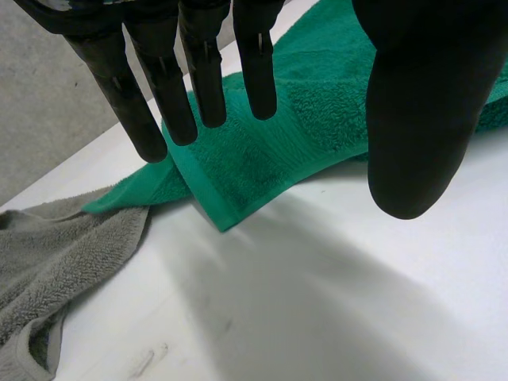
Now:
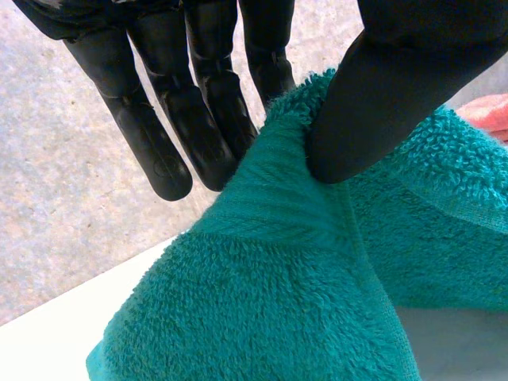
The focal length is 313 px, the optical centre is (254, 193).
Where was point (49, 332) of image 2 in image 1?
[70, 175]
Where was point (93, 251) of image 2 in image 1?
[87, 110]
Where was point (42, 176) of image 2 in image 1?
[8, 30]
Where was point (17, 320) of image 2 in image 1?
[38, 181]
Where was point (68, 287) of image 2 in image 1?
[75, 149]
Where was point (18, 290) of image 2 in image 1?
[29, 154]
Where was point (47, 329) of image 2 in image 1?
[67, 175]
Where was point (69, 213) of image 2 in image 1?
[51, 72]
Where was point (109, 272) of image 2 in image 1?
[109, 129]
